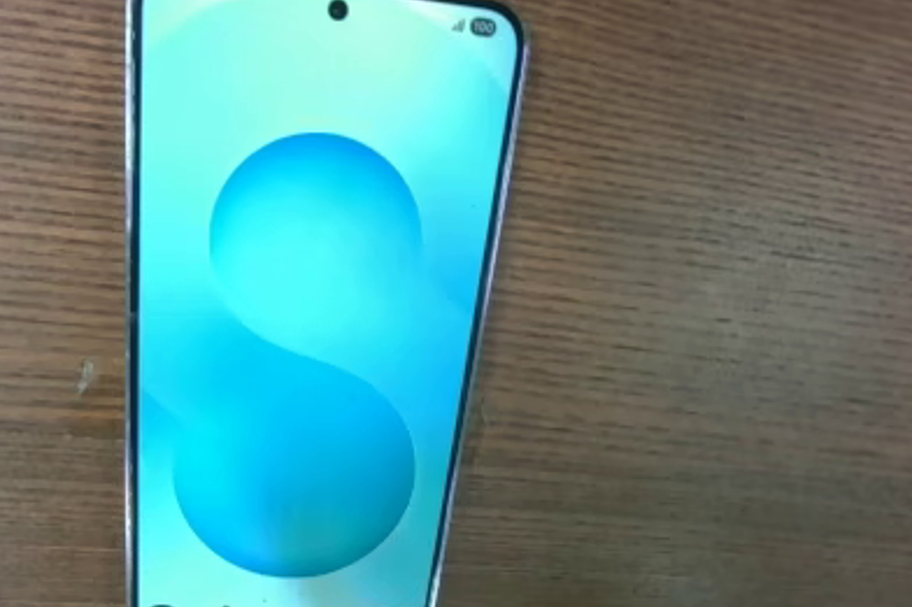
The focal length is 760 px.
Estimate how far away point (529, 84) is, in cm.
14.8
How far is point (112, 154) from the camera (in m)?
0.141
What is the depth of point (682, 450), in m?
0.185
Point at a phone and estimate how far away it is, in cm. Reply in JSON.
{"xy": [322, 119], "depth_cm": 13.6}
